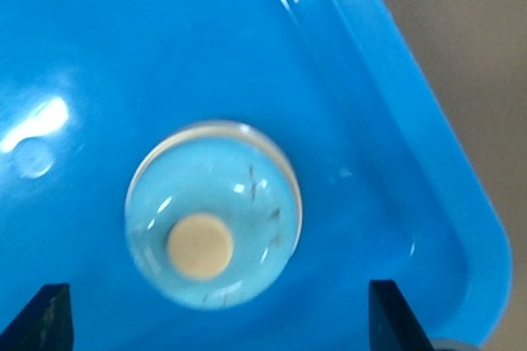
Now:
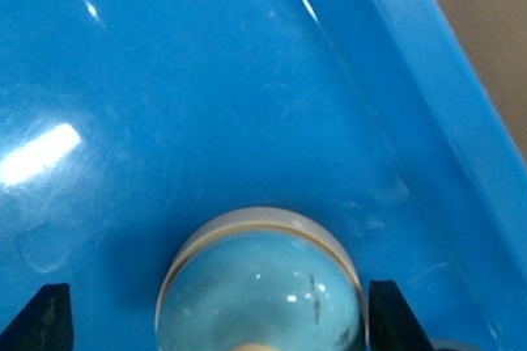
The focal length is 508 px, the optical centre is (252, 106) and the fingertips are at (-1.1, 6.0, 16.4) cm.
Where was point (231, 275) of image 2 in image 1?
[187, 165]
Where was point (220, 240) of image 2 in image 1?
[180, 142]
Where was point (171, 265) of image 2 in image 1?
[142, 161]
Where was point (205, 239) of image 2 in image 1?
[169, 141]
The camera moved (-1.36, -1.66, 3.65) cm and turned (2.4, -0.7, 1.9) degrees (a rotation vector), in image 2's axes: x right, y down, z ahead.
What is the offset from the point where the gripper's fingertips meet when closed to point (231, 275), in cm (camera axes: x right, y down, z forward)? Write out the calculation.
Same point in image 1: (187, 165)
Lens distortion: small
Corrected for the turn = (187, 165) rotated by (-2.4, 0.7, -1.9) degrees = (195, 189)
Parallax in y = 189 - 275 = -86 px
Pixels from centre = 189 - 106 = 83 px
Depth = (focal length * move down - pixels from centre * move ahead) / parallax = (508 * (-1.66) - 83 * 3.65) / (-86) = (-843.28 - 302.95) / (-86) = -1146.23 / (-86) = 13.3 cm
Right of the camera = (x - centre x) * depth / focal length = (231 - 252) * 13.3 / 508 = -0.5 cm
Down from the camera = (y - centre y) * depth / focal length = (275 - 106) * 13.3 / 508 = 4.4 cm
From the fingertips = (right, down, depth) - fingertips = (-0.5, 4.4, 13.3) - (-1.1, 6.0, 16.4) = (0.6, -1.6, -3.1) cm
Between the fingers? no
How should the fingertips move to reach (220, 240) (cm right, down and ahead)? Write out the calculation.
Same point in image 1: (180, 142)
Lens distortion: small
Corrected for the turn = (180, 142) rotated by (-2.4, 0.7, -1.9) degrees = (188, 166)
Parallax in y = 166 - 240 = -74 px
Pixels from centre = 166 - 106 = 60 px
Depth = (focal length * move down - pixels from centre * move ahead) / parallax = (508 * (-1.66) - 60 * 3.65) / (-74) = (-843.28 - 219) / (-74) = -1062.28 / (-74) = 14.4 cm
Right of the camera = (x - centre x) * depth / focal length = (220 - 252) * 14.4 / 508 = -0.9 cm
Down from the camera = (y - centre y) * depth / focal length = (240 - 106) * 14.4 / 508 = 3.8 cm
From the fingertips = (right, down, depth) - fingertips = (-0.9, 3.8, 14.4) - (-1.1, 6.0, 16.4) = (0.2, -2.2, -2.0) cm
Between the fingers? no
